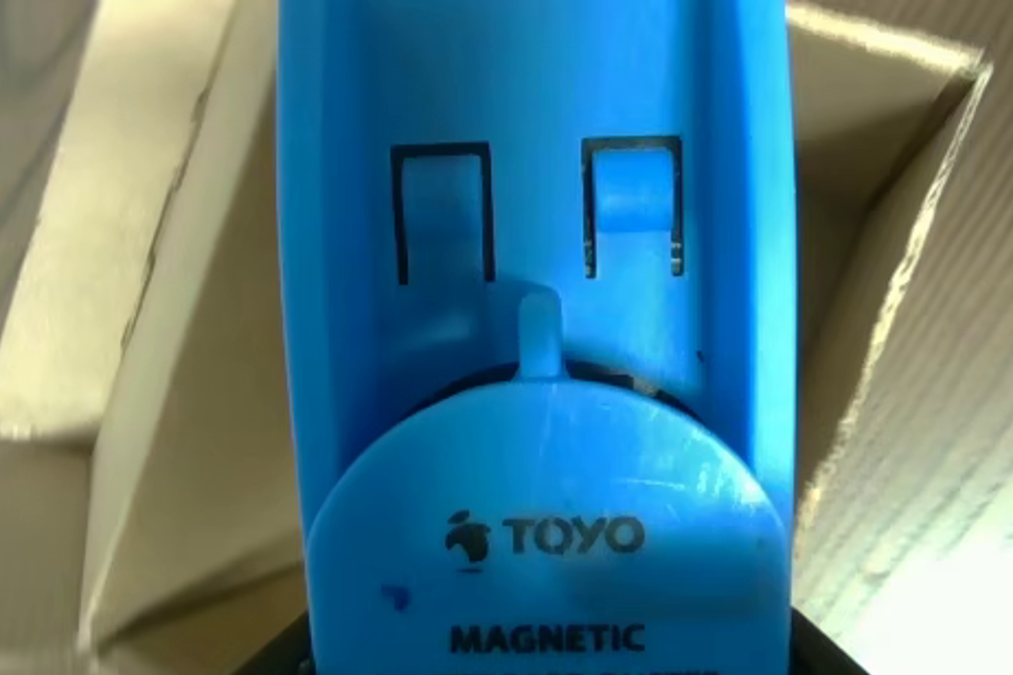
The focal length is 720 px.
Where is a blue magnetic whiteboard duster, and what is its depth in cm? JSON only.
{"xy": [536, 143], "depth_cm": 7.8}
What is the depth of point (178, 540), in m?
0.185
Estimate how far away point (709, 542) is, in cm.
7.1
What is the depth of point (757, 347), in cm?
7.3
